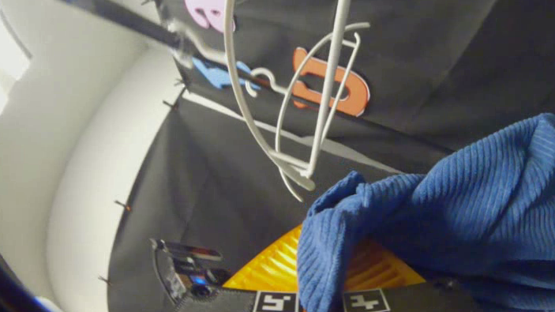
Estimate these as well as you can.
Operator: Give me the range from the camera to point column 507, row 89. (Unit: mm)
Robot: Roughly 443 mm from the viewpoint.
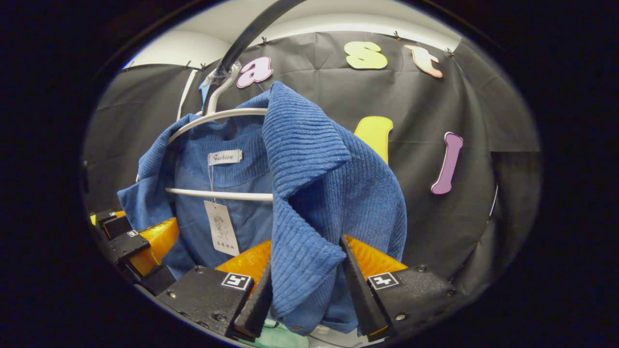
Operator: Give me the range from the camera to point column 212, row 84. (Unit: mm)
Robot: Roughly 140 mm from the viewpoint.
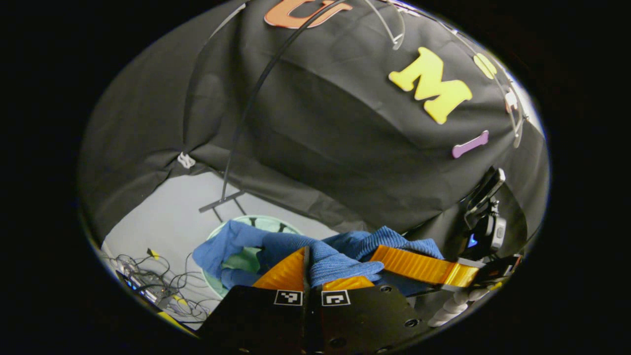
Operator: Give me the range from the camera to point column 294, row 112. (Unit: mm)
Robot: Roughly 577 mm from the viewpoint.
